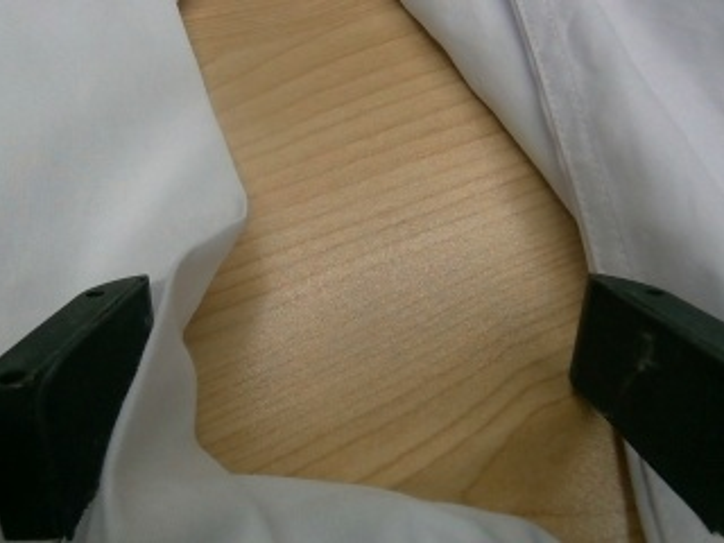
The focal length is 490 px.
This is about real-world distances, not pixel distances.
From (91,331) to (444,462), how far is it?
66 mm

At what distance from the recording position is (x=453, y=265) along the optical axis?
4.46 inches

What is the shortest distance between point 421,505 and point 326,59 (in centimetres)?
11.7

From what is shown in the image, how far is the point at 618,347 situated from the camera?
79 millimetres

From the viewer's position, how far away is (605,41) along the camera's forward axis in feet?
0.376

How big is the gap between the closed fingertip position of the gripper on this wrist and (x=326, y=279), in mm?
10

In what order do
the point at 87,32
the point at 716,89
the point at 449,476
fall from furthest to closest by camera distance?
the point at 716,89, the point at 87,32, the point at 449,476

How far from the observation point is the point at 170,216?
3.92 inches

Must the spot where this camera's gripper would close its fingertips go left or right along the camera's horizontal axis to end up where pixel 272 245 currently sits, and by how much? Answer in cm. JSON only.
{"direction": "left", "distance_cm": 2.0}

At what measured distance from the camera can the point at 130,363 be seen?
0.077 metres

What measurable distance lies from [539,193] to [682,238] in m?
0.035

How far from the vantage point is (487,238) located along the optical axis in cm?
11.7

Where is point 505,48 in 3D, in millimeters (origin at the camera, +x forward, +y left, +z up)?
(127, -36, 56)

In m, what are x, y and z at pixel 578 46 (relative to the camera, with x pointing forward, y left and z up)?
(0.116, -0.049, 0.051)

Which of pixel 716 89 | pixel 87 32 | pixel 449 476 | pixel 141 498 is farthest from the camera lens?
pixel 716 89

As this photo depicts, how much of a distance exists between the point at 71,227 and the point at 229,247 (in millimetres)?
33

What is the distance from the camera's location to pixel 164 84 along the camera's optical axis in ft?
0.395

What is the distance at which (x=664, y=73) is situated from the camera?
14.0 centimetres

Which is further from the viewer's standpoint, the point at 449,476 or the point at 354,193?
the point at 354,193

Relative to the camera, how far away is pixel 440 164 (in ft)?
0.414

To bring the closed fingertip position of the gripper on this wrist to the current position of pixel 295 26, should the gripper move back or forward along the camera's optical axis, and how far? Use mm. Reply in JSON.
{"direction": "forward", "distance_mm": 33}

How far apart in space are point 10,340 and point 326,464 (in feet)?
0.201

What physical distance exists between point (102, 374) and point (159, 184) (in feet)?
0.172

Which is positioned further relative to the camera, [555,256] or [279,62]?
[279,62]

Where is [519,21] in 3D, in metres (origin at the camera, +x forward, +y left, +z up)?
(0.126, -0.039, 0.062)

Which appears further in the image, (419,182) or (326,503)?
(419,182)

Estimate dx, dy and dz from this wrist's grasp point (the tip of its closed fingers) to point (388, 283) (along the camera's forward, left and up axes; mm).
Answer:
(-4, -6, 5)
